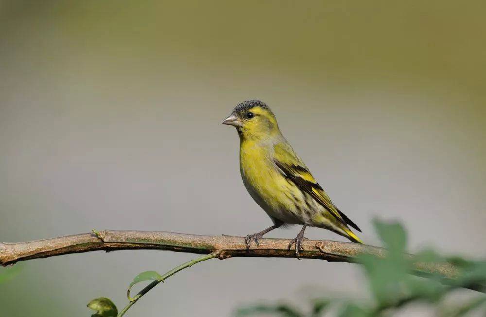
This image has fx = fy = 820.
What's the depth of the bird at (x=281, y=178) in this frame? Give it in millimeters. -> 490
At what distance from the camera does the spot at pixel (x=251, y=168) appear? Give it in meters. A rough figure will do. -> 0.49
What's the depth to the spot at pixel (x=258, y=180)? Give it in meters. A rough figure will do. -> 0.49
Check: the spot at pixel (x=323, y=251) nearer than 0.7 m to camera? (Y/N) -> Y
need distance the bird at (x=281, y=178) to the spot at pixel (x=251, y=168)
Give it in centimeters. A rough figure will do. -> 2
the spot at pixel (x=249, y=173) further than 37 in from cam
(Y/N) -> N
